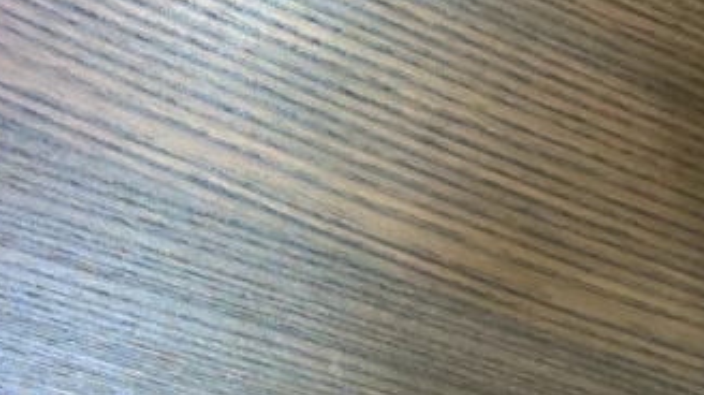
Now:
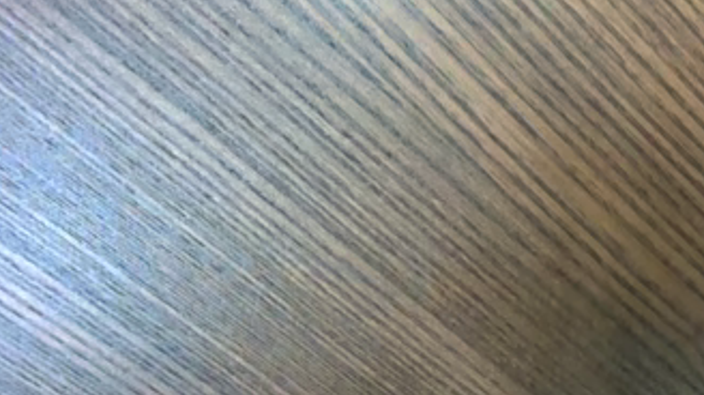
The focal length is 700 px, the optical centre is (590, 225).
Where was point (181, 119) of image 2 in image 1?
out of view
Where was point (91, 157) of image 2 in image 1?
out of view
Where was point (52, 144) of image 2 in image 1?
out of view
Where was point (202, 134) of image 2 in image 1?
out of view
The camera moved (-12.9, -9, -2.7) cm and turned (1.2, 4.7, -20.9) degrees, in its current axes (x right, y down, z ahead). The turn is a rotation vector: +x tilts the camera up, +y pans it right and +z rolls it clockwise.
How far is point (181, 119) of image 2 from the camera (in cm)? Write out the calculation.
Same point in image 1: out of view, so can't triangulate
Depth by eye ≈ 12.7 cm
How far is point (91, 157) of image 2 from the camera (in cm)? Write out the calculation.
Same point in image 1: out of view, so can't triangulate
Depth by eye ≈ 12.7 cm
